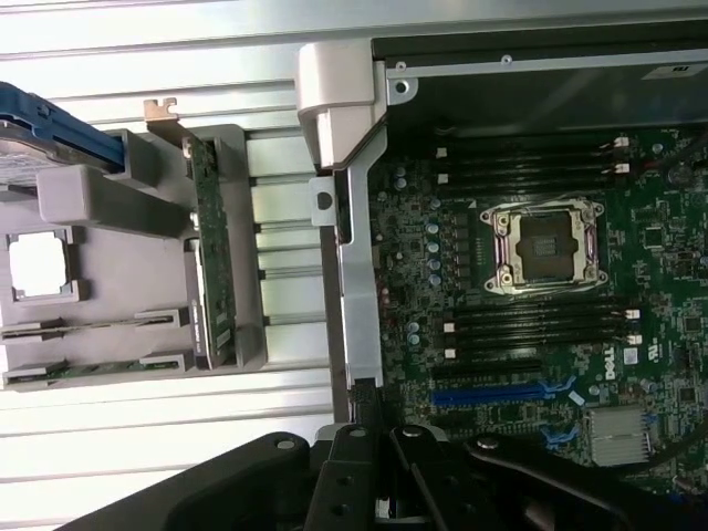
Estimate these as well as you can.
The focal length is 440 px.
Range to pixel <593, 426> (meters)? The camera is 0.354 m from pixel <593, 426>.
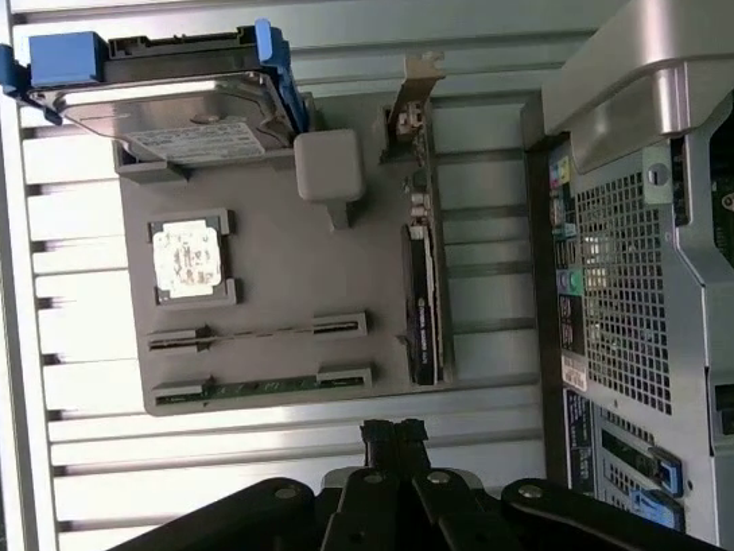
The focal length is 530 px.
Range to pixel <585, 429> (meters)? The camera is 0.356 m from pixel <585, 429>.
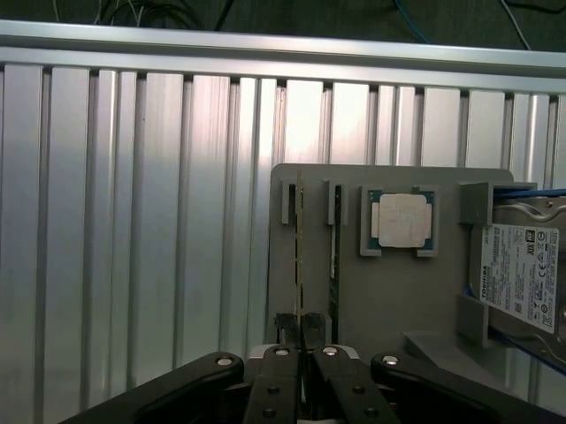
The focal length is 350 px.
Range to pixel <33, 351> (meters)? The camera is 0.299 m from pixel <33, 351>.
